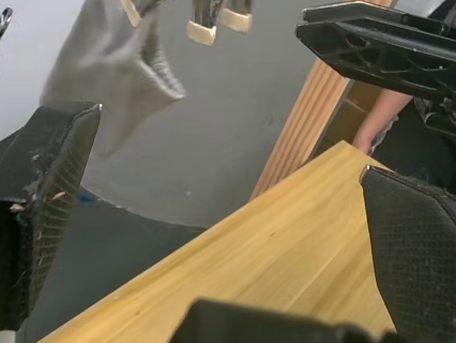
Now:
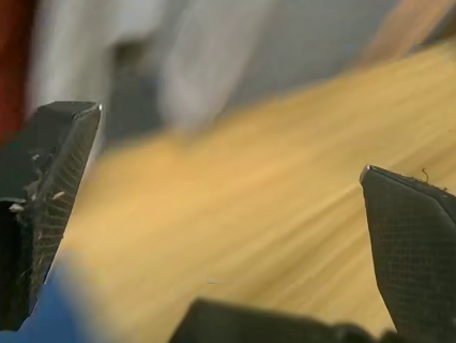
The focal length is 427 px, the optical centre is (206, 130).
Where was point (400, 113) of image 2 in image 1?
[331, 276]
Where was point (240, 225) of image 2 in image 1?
out of view
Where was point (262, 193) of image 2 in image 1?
out of view
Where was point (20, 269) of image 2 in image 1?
on the gripper
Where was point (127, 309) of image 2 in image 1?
out of view
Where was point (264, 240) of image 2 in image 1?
out of view
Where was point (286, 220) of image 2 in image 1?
out of view
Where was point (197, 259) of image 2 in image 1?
out of view
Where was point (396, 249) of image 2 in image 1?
on the gripper
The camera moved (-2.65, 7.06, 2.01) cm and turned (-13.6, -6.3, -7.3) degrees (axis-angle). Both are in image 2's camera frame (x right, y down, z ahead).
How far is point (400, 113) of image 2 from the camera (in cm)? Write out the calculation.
In image 1: (331, 276)
Lens distortion: small
Corrected for the turn = (331, 276) rotated by (13.6, 6.3, 7.3) degrees = (362, 190)
Disparity in y = 190 − 113 = 77 px
Pixels from centre = 190 − 130 = 60 px
Depth = (focal length × move down − pixels from centre × move ahead) ÷ disparity = (427 × 7.06 − 60 × 2.01) ÷ 77 = (3014.62 − 120.6) ÷ 77 = 2894.02 ÷ 77 = 37.6 cm
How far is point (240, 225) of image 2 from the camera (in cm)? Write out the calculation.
In image 1: out of view, so can't triangulate
Estimated depth ≈ 27.3 cm
